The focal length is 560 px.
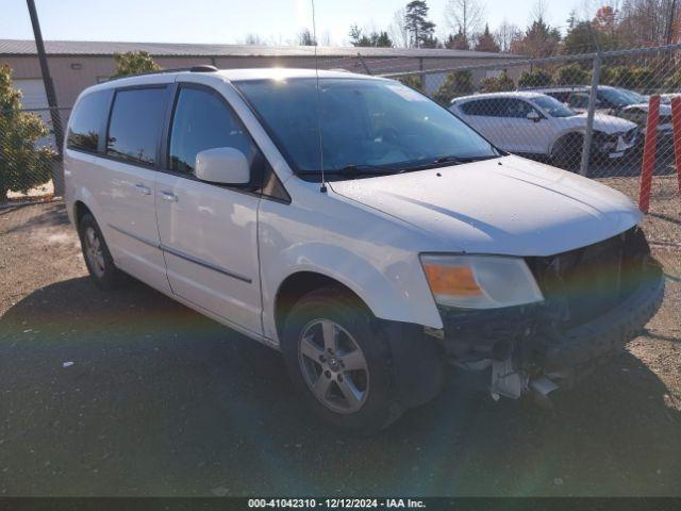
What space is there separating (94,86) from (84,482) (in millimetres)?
3778

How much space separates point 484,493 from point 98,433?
2076 mm

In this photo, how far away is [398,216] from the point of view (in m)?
2.52

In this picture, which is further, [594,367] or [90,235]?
[90,235]

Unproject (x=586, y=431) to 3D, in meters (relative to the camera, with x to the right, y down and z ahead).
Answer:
(1.28, 0.91, 2.89)

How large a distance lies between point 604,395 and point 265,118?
250 cm

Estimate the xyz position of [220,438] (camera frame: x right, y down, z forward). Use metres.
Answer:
(-0.64, 0.98, 2.99)

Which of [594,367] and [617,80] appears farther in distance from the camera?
[617,80]

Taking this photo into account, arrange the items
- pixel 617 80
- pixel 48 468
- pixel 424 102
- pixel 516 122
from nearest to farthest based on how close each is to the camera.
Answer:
pixel 48 468, pixel 424 102, pixel 516 122, pixel 617 80

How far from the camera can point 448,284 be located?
2.36 m

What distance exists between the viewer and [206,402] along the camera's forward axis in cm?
334

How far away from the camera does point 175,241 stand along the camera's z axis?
12.2 feet

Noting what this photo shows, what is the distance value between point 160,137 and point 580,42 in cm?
4170

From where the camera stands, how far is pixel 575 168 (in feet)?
37.2

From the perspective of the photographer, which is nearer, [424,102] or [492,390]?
[492,390]

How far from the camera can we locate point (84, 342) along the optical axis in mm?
4297

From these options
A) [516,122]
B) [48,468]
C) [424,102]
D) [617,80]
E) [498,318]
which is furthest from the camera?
[617,80]

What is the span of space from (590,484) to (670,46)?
5128mm

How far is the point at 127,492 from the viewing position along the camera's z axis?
262 centimetres

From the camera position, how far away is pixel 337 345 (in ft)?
9.23

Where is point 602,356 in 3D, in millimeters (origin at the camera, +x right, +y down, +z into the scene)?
(1191, 457, 2533)

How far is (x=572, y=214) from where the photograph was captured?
270 cm

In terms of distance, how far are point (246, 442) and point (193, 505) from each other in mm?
475
